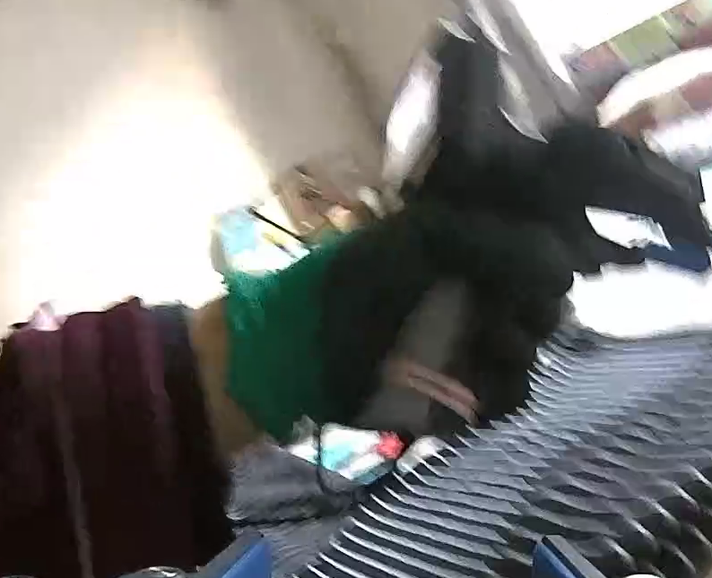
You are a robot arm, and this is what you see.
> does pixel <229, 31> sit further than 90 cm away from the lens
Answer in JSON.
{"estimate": true}
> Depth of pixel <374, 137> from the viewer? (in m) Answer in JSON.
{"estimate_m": 2.488}
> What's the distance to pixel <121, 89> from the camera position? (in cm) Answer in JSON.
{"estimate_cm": 207.4}
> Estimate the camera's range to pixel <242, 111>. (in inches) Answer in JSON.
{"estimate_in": 88.7}
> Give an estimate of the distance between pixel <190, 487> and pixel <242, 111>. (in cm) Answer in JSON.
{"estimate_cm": 215.6}
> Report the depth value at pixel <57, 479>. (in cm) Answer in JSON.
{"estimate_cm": 22.5}
